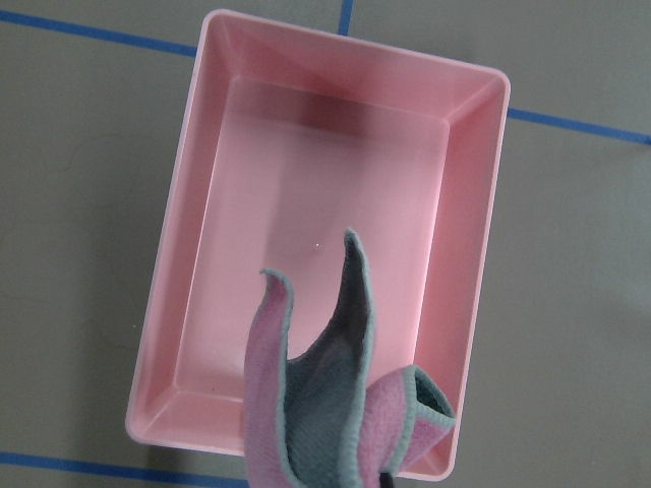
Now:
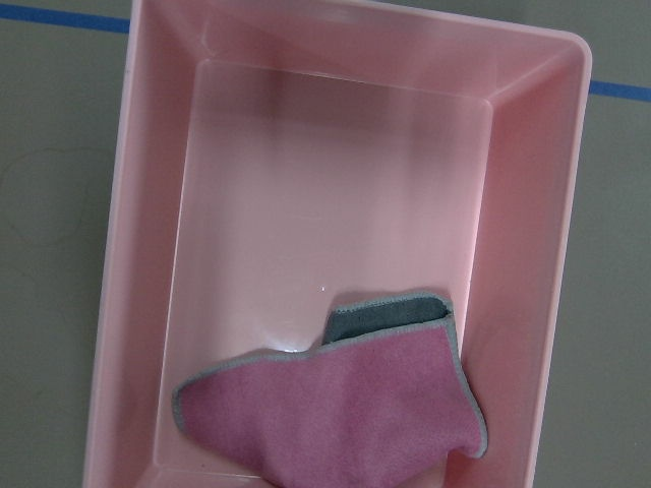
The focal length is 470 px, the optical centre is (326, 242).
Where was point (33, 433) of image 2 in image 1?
[75, 357]
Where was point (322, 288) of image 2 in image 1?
[315, 254]
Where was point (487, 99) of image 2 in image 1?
[445, 118]
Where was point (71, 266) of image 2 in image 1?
[120, 225]
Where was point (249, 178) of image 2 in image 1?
[264, 166]
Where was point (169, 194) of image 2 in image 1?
[204, 172]
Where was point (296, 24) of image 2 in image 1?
[309, 54]
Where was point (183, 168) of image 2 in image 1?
[214, 155]
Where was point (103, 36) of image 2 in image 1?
[161, 54]
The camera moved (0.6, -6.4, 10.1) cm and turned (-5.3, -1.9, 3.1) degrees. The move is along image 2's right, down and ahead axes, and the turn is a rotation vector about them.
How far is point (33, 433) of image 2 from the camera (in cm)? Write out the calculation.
In image 1: (75, 357)
Lens distortion: small
Without the rotation = (75, 357) rotated by (5.3, 1.9, -3.1) degrees = (104, 323)
Parallax in y = 323 - 433 = -110 px
Pixels from centre = 323 - 242 = 81 px
Depth = (focal length · move down - pixels from centre · move ahead) / parallax = (470 · (-6.4) - 81 · 10.1) / (-110) = (-3008 - 818.1) / (-110) = -3826.1 / (-110) = 34.8 cm
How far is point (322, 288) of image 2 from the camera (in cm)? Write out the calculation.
In image 1: (315, 254)
Lens distortion: small
Without the rotation = (315, 254) rotated by (5.3, 1.9, -3.1) degrees = (330, 211)
Parallax in y = 211 - 288 = -77 px
Pixels from centre = 211 - 242 = -31 px
Depth = (focal length · move down - pixels from centre · move ahead) / parallax = (470 · (-6.4) - (-31) · 10.1) / (-77) = (-3008 - (-313.1)) / (-77) = -2694.9 / (-77) = 35.0 cm
